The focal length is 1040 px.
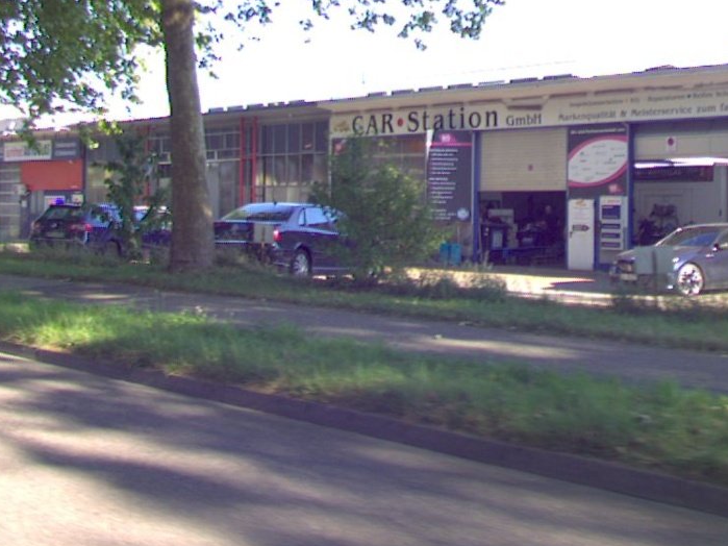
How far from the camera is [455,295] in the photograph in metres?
11.7

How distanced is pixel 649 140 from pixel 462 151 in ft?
21.3

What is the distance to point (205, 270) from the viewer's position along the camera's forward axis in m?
15.3

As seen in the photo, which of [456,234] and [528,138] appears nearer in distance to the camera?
[456,234]

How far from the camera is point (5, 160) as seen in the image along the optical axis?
5533 cm

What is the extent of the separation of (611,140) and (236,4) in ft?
36.7

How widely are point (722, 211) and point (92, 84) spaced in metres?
20.6

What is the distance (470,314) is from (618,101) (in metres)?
18.8

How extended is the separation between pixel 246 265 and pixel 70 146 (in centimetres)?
3621

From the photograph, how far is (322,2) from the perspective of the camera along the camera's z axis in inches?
877

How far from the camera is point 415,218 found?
14.9 meters

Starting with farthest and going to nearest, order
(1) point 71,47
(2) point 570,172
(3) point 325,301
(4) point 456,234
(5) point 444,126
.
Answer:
1. (5) point 444,126
2. (2) point 570,172
3. (1) point 71,47
4. (4) point 456,234
5. (3) point 325,301

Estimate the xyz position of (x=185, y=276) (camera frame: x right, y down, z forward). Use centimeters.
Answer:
(-249, 2, 1521)

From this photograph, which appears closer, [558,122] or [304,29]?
[304,29]

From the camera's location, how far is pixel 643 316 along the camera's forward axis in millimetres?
9727

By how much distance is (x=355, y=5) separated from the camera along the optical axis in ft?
68.7

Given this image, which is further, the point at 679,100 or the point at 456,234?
the point at 679,100

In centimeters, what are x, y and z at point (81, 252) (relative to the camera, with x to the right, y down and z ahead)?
(-535, -42, 2074)

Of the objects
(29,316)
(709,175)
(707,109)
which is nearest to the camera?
(29,316)

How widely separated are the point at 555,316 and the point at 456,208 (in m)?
4.75

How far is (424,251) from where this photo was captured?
1387 centimetres

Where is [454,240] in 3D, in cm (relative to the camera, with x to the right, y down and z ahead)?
(124, -44, 1388)

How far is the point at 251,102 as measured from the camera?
127ft
